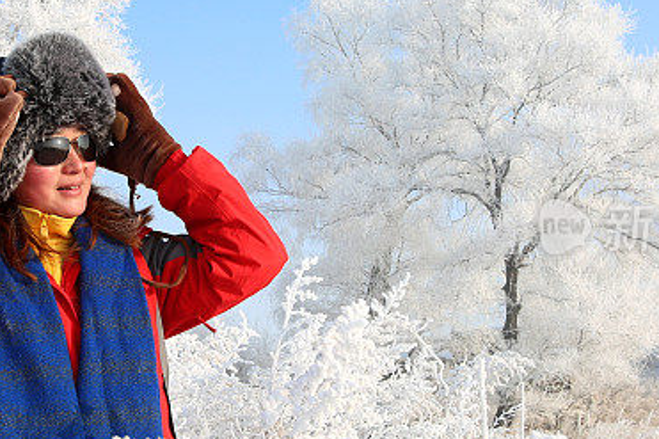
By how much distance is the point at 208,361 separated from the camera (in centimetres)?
366

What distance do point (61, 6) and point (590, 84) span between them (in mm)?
11523

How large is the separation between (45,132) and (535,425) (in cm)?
1346

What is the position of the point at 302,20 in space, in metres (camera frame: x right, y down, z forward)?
(-0.71, -5.02, 21.02)

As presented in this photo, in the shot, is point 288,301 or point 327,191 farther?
point 327,191

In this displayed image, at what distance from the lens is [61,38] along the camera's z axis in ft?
5.89

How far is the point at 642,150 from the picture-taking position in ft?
58.6

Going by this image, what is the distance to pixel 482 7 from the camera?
765 inches

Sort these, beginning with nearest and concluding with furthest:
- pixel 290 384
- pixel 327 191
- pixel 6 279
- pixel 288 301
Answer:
pixel 6 279, pixel 290 384, pixel 288 301, pixel 327 191

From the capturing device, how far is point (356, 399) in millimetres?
1954

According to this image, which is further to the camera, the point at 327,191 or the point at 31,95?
the point at 327,191

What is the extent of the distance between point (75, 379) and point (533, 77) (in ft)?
59.9

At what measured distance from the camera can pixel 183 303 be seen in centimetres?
193

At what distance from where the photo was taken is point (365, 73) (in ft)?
66.0

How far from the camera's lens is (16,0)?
17558mm

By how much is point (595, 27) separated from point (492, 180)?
3.94 m

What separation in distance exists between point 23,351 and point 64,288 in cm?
21

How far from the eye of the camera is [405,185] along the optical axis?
17.9 metres

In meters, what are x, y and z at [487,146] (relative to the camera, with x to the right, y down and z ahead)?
(3.28, -1.54, 18.10)

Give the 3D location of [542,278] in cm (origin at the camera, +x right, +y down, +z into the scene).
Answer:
(447, 125, 1836)

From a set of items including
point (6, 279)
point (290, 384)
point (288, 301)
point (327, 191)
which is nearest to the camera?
point (6, 279)

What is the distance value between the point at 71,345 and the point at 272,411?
46cm

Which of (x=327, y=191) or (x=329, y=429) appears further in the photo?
(x=327, y=191)
